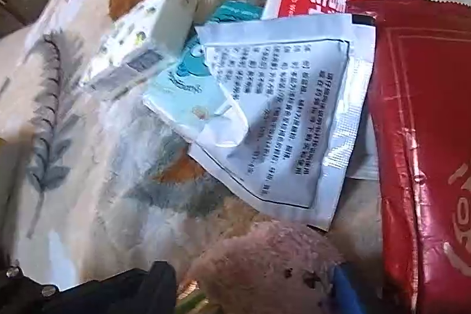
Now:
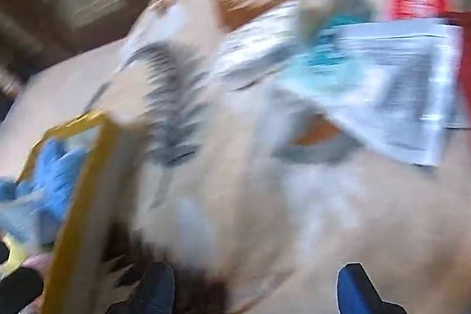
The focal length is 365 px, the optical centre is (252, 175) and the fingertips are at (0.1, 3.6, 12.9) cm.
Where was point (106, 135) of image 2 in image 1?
out of view
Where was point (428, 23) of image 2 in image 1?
[328, 22]
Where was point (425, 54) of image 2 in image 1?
[316, 71]
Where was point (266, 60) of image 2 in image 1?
[129, 68]
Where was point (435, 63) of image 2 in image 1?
[331, 83]
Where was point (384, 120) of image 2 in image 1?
[254, 165]
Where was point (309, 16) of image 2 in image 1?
[194, 3]
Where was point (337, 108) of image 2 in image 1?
[198, 140]
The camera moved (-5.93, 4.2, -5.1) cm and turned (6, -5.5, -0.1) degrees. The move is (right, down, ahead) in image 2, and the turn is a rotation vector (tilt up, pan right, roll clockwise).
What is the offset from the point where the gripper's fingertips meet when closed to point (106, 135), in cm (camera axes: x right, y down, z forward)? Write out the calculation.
Same point in image 1: out of view, so can't triangulate
Estimated depth ~ 29.0 cm
Right of the camera ~ -12.3 cm
Down from the camera ~ -3.4 cm
From the fingertips = (right, down, depth) - fingertips = (-12.3, -3.4, 29.0) - (0.1, 3.6, 12.9) = (-12.4, -7.0, 16.1) cm
Is that point where the fingertips would close? no
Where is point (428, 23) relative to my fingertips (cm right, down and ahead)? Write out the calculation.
Same point in image 1: (328, 22)
Lens distortion: too large to triangulate
Estimated depth ~ 17.3 cm
Right of the camera ~ 9.8 cm
Down from the camera ~ -8.4 cm
From the fingertips = (right, down, depth) - fingertips = (9.8, -8.4, 17.3) - (0.1, 3.6, 12.9) = (9.7, -12.0, 4.4) cm
Is that point where the fingertips would close? no
